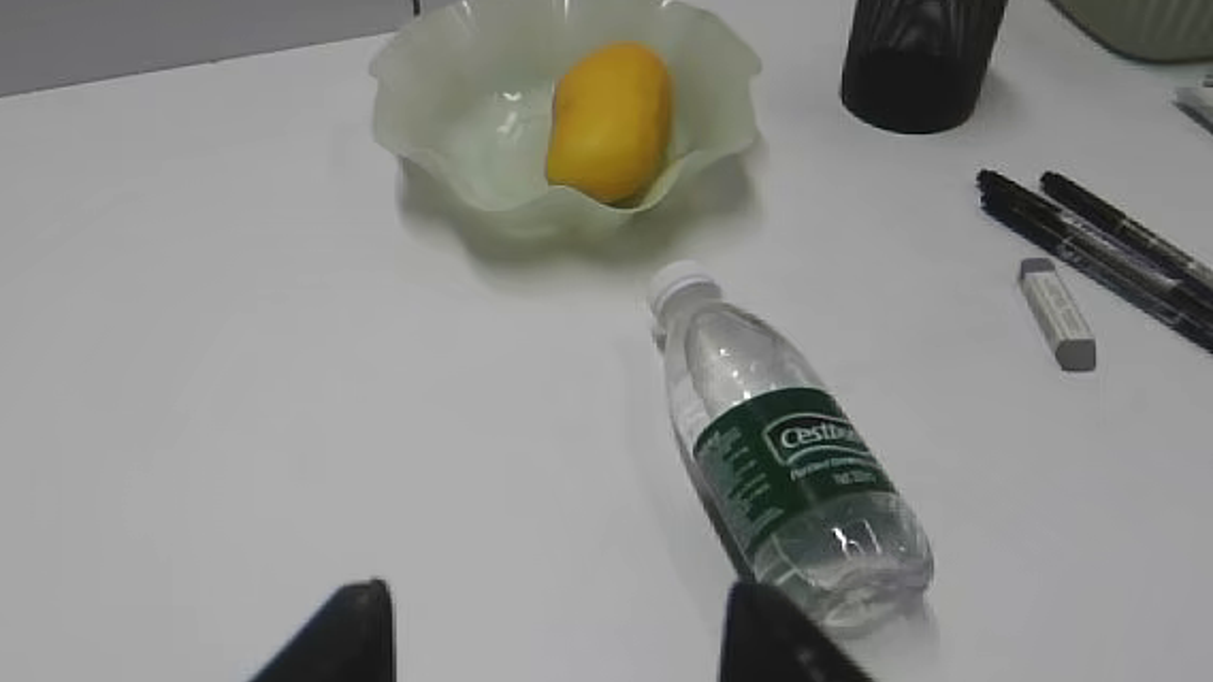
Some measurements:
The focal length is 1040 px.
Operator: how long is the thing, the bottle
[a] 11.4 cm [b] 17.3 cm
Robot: b
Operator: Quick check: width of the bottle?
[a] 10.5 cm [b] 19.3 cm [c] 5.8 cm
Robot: c
